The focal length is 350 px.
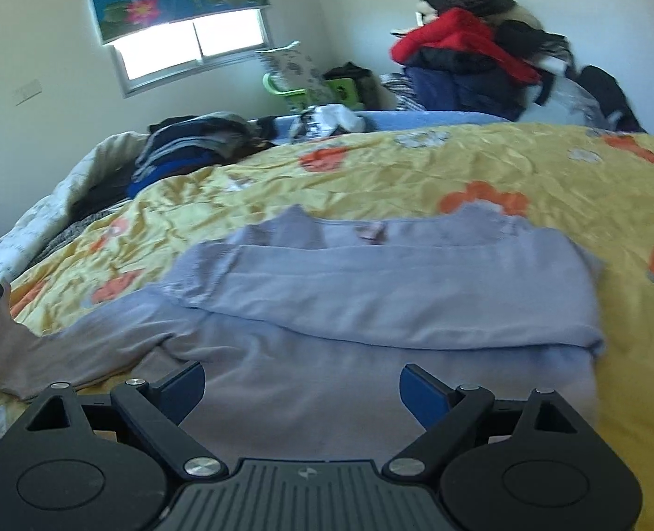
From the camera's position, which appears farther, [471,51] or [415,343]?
[471,51]

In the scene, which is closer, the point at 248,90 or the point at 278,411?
the point at 278,411

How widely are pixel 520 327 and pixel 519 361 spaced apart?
21mm

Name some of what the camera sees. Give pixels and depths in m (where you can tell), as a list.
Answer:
- window (189,47)
- red jacket (459,42): 1.139 m
- yellow flowered bedspread (403,178): 0.437 m

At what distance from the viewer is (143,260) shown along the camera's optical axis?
15.74 inches

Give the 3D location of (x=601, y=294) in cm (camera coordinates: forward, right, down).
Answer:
(19.6, 20.3, 1.7)

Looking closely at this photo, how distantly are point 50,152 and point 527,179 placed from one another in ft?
7.032

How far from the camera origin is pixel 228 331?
0.808 ft

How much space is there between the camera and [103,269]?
406 millimetres

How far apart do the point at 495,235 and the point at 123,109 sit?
6.934ft

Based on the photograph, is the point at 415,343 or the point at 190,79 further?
the point at 190,79

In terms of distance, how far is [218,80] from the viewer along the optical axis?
1971 millimetres

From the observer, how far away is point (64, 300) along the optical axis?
0.357m

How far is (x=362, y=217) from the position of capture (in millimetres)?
362

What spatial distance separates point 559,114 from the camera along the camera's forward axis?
115.9cm

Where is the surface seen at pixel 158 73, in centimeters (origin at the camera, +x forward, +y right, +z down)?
(173.0, -101.4, -121.2)

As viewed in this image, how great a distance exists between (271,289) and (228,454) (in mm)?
140

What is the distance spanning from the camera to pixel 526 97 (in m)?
1.255
